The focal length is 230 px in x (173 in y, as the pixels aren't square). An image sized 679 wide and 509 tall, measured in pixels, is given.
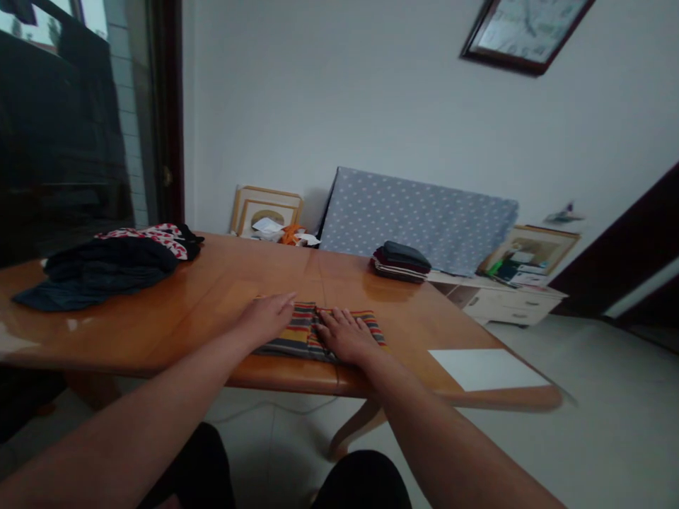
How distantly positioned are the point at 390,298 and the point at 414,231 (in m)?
1.148

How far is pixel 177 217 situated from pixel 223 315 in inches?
51.93

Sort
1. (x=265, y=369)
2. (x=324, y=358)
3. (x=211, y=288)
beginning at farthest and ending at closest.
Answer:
(x=211, y=288)
(x=324, y=358)
(x=265, y=369)

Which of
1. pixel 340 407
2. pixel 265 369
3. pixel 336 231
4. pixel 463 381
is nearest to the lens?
pixel 265 369

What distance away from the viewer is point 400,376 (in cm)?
31.4

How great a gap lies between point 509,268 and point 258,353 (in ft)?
7.915

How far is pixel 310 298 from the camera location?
60.3 cm

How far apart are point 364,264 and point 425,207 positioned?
3.106 ft

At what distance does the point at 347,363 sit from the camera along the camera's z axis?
14.77 inches

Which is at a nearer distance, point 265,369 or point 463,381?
point 265,369

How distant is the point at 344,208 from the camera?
1525mm

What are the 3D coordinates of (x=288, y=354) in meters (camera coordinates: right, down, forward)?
(-0.088, 0.229, 0.371)

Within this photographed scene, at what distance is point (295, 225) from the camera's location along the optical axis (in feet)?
5.329

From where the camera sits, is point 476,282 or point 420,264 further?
point 476,282

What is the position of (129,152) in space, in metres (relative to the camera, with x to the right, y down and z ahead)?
(-1.188, -0.771, 1.151)

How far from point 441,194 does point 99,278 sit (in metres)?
1.735

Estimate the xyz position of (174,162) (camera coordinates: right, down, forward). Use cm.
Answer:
(-95.1, -71.0, 120.6)

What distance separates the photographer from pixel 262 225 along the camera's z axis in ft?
5.262

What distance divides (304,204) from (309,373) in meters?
1.541

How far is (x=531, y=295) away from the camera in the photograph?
6.920 ft

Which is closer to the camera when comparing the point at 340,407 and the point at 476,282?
the point at 340,407

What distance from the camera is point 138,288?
45.6 cm

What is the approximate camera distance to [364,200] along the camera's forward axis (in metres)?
1.537
